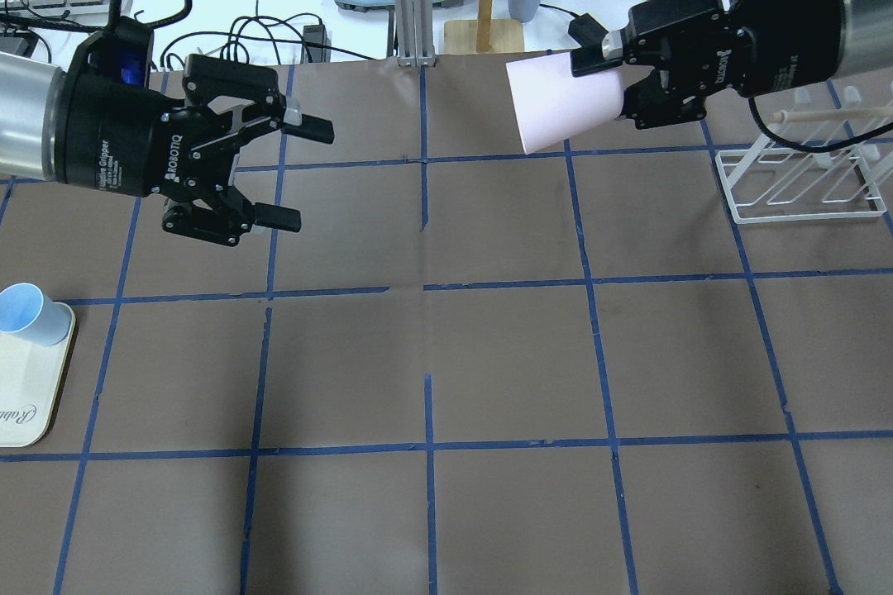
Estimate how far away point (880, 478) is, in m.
0.742
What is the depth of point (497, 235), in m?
0.914
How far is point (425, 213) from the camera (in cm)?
94.1
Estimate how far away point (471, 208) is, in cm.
93.9
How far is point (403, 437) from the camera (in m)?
0.793
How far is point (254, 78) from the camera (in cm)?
38.6
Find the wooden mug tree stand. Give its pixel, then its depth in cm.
(482, 34), 114.1 cm
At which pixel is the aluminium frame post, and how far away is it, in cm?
(414, 18), 97.2 cm
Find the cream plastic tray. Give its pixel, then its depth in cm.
(6, 393), 84.2 cm
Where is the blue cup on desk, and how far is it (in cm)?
(521, 11), 117.9 cm
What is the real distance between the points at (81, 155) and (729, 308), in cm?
83.0
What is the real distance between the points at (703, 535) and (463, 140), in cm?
68.5
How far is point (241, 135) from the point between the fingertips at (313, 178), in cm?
7.2
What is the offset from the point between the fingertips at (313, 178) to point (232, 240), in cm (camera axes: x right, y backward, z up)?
-6.9, -1.9, -4.7
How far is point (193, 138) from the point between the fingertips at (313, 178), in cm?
9.2
